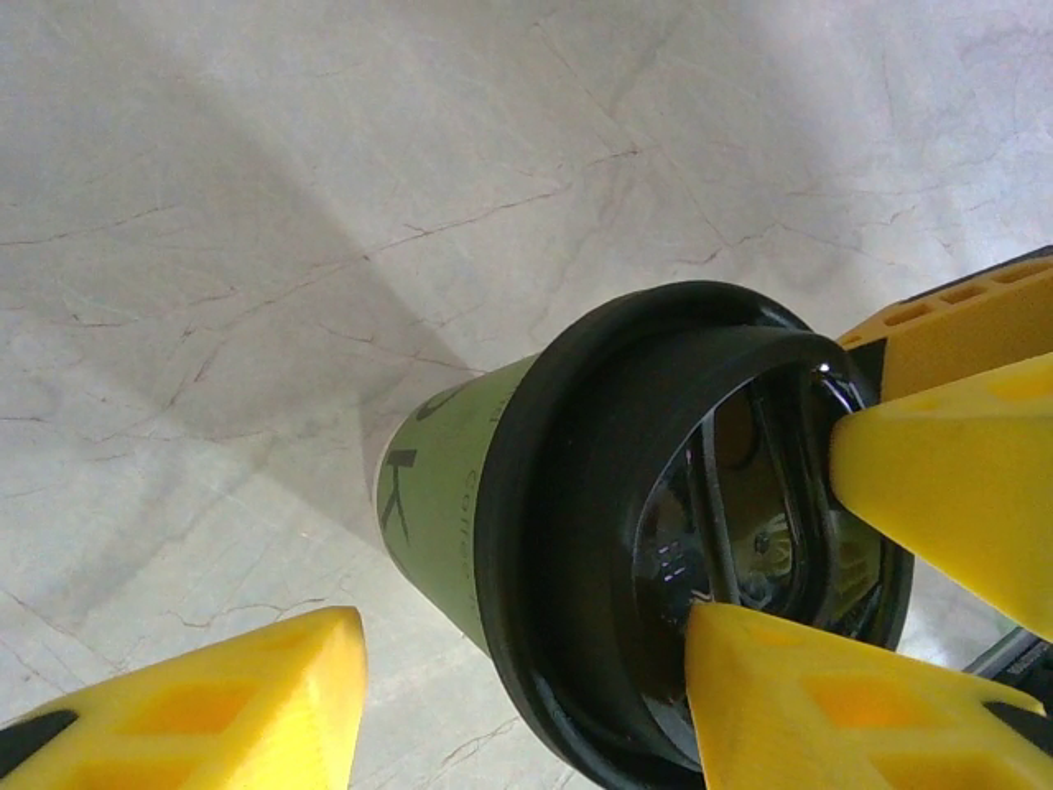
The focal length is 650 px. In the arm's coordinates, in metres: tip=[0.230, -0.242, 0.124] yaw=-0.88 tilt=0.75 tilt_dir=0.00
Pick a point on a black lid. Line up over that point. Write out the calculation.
Black lid: at (658, 527)
Going straight down, the gripper lands at: (517, 639)
Offset right in the image ~ 0.019 m
Offset up in the image ~ 0.017 m
Image right, in the arm's axes = (cos(yaw), sin(yaw)) = (cos(-0.88), sin(-0.88)) = (0.637, -0.771)
Image up, in the arm's axes = (-sin(yaw), cos(yaw)) = (0.771, 0.637)
Move = offset right * image right + offset up * image up = 0.019 * (0.637, -0.771) + 0.017 * (0.771, 0.637) = (0.025, -0.004) m
Goal = tip + move = (0.230, -0.242) + (0.025, -0.004) = (0.255, -0.246) m
Distance to move = sqrt(0.025**2 + (-0.004)**2) = 0.025 m
Already lined up (within 0.02 m)? 0.025 >= 0.02, so no
